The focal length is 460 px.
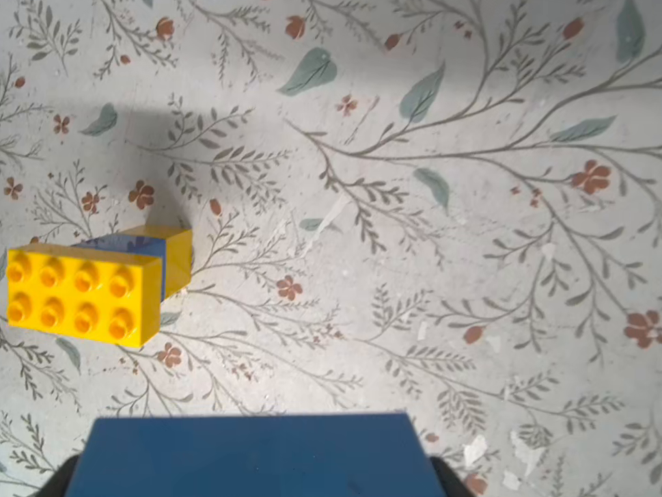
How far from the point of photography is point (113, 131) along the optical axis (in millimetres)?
264

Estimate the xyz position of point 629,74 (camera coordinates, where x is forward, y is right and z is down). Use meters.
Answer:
(0.243, 0.142, -0.080)

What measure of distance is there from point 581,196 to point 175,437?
0.238 meters

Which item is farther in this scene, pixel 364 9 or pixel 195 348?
pixel 195 348

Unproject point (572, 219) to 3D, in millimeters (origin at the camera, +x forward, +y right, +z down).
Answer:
(255, 120, -15)

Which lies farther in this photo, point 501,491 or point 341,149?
point 501,491

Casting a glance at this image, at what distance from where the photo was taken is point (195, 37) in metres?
0.253

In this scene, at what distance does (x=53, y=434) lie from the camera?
29.8 centimetres

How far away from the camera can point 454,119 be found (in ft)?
0.823

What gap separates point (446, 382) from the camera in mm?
272

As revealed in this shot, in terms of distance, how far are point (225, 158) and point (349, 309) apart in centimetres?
10.9

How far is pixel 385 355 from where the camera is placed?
273 millimetres

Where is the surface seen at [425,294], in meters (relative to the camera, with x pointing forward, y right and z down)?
(0.266, 0.050, 0.023)

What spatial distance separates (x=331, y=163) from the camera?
0.259 meters

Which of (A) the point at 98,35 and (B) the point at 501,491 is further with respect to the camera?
(B) the point at 501,491

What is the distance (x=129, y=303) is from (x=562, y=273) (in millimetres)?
215

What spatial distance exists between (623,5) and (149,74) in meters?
0.248

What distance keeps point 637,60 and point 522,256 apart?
102 mm

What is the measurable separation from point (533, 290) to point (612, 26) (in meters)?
0.126

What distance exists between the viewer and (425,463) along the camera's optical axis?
0.081 metres

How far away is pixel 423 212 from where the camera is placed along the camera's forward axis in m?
0.259
